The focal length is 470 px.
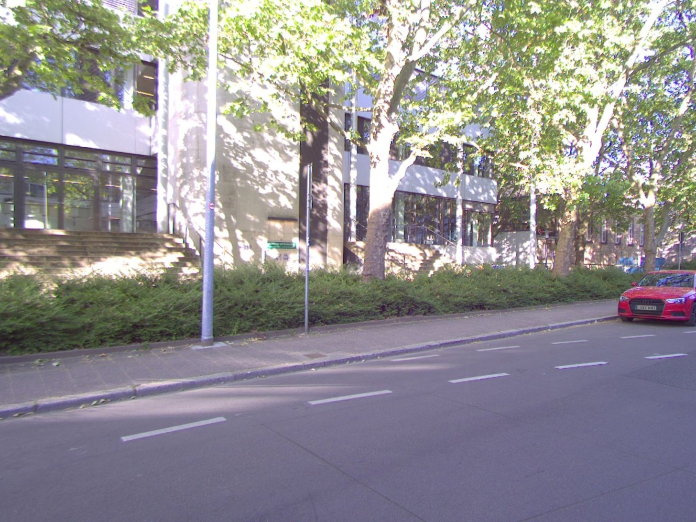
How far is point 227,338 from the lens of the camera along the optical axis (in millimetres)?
8510

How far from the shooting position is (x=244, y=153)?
56.7 feet

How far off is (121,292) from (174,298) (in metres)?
1.05

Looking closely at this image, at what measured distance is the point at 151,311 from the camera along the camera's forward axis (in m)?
8.09

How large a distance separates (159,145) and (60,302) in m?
9.88

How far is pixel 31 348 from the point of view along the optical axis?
695 centimetres

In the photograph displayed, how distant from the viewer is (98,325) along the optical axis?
7424mm

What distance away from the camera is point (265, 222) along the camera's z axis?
17.8 meters

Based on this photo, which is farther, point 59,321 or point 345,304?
point 345,304

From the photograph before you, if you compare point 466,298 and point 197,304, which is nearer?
point 197,304

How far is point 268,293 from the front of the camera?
970 cm

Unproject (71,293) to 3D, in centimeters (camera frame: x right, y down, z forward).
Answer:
(-454, 51, 806)

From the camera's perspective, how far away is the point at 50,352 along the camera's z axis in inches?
274

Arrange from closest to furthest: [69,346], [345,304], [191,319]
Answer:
[69,346] < [191,319] < [345,304]

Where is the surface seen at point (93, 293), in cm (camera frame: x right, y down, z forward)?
(-418, 52, 805)

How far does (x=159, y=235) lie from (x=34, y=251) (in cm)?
380

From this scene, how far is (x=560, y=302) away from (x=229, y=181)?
12.0m

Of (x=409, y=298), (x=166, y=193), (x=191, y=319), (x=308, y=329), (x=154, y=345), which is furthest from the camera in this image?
(x=166, y=193)

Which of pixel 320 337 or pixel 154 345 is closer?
pixel 154 345

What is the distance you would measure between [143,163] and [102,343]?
19.4 m

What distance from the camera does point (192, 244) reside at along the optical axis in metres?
16.8

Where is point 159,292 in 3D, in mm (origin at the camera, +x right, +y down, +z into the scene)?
(-3315, 531, 8569)

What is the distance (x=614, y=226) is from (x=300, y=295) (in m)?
45.5
